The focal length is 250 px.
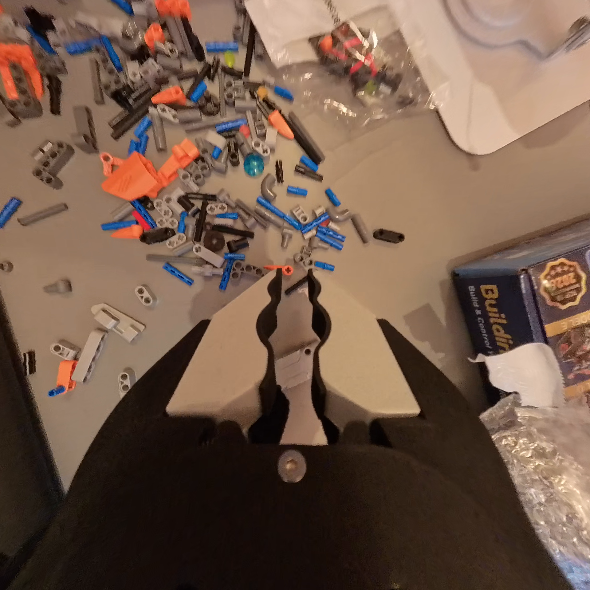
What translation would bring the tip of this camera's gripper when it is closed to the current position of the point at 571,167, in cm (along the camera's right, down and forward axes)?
(24.5, -9.9, 6.7)

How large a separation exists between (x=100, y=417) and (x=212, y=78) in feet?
0.881

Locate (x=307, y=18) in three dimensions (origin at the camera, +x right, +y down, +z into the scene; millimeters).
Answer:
(9, -207, 185)

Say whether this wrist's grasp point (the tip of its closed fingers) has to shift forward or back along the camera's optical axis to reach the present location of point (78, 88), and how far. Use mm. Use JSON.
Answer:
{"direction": "forward", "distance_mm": 27}

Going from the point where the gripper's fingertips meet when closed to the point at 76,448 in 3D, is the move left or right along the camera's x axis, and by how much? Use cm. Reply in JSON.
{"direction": "left", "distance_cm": 16.3}

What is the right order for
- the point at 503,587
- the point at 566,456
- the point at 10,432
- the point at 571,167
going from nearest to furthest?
1. the point at 503,587
2. the point at 566,456
3. the point at 10,432
4. the point at 571,167

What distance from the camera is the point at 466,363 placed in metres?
0.214

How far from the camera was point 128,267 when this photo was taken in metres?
0.186

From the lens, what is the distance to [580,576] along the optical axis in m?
0.138

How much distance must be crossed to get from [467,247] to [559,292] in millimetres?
72

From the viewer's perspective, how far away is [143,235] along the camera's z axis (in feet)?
0.592

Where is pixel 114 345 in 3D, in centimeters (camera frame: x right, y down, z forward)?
(-13.6, 3.8, 18.6)

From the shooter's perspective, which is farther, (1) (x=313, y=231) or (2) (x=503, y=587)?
(1) (x=313, y=231)

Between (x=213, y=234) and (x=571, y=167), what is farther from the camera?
(x=571, y=167)

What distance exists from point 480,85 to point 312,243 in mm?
195

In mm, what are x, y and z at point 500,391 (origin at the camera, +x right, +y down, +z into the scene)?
(163, 76, 196)

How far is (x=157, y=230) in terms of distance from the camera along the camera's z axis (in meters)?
0.181

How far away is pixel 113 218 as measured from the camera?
0.184m

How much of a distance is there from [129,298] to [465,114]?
308mm

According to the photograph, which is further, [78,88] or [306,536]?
[78,88]

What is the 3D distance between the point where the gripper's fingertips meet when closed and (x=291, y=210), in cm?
6.6

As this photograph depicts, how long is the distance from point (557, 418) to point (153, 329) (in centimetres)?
26.6

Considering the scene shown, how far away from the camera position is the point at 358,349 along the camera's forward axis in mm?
81

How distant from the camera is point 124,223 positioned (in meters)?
0.180

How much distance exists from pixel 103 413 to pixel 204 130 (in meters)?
0.227

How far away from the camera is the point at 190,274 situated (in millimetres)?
191

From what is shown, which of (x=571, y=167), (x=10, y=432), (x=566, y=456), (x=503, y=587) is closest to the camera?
(x=503, y=587)
